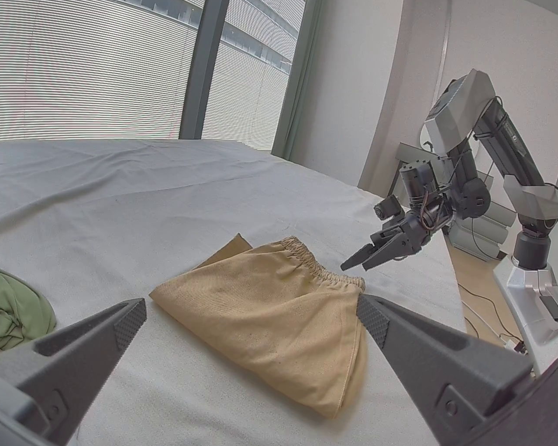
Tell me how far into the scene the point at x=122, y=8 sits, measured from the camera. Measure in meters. 0.637 m
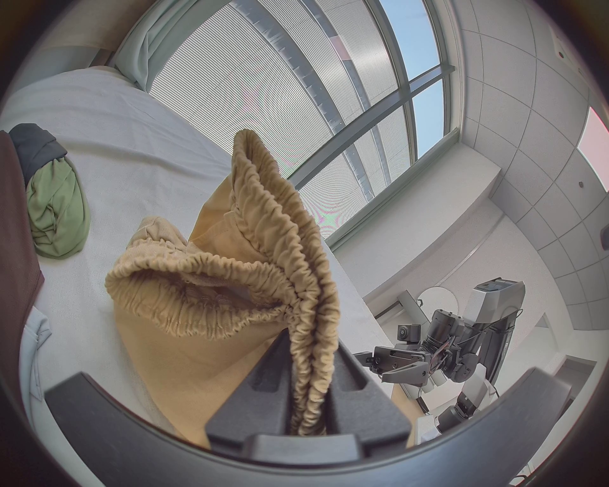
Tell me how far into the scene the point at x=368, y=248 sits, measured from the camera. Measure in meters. 1.989 m
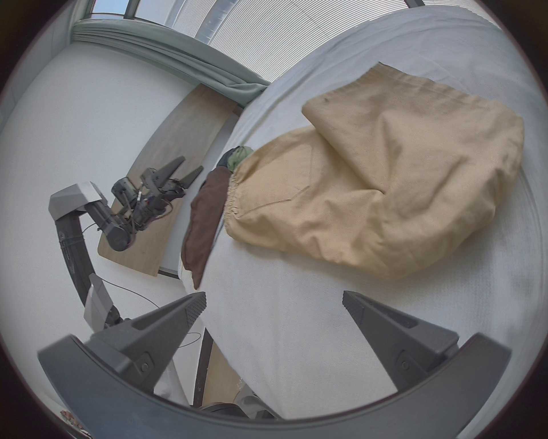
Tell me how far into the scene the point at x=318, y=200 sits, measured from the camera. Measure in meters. 0.165 m
